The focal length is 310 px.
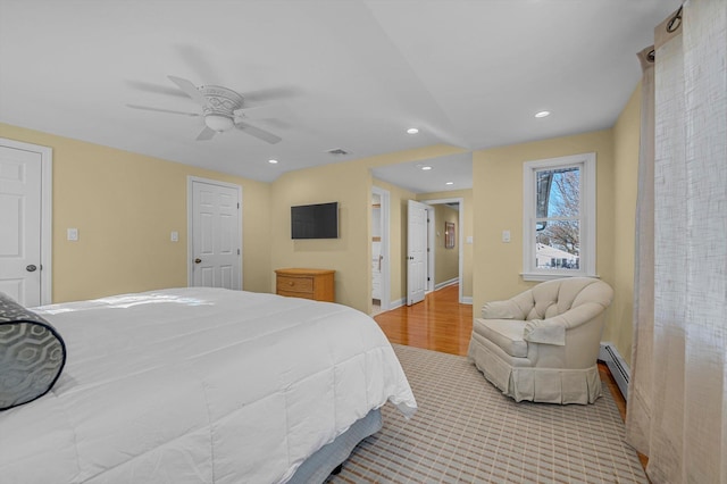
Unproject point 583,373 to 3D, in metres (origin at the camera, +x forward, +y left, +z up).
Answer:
(2.23, -1.60, -0.95)

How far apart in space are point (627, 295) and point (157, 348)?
3.37 meters

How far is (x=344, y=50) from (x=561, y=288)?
260 cm

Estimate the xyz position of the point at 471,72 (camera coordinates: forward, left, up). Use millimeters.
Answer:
(2047, -721, 1129)

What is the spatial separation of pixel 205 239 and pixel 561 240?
4.64 m

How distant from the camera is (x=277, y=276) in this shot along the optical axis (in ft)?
15.4

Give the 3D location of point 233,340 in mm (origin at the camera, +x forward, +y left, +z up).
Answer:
(1280, 541, -409)

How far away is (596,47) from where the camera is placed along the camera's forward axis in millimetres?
1792

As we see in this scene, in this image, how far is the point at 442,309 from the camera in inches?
214

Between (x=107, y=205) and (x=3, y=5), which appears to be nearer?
(x=3, y=5)

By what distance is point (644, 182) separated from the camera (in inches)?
67.2

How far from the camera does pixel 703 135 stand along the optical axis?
1.14 metres

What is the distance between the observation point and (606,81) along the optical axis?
2.18m

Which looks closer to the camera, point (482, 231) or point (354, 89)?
point (354, 89)

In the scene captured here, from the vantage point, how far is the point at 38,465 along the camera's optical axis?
653 millimetres

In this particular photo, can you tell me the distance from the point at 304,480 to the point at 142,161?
4.02 m

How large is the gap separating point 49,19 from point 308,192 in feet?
11.2

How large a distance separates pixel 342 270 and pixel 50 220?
129 inches

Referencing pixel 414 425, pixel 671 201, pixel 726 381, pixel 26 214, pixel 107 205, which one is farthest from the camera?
pixel 107 205

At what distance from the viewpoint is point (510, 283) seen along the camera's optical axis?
3.55 metres

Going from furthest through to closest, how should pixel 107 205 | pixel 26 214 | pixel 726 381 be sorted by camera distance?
pixel 107 205, pixel 26 214, pixel 726 381

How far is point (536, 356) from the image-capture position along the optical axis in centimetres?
225

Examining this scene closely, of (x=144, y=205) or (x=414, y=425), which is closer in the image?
(x=414, y=425)
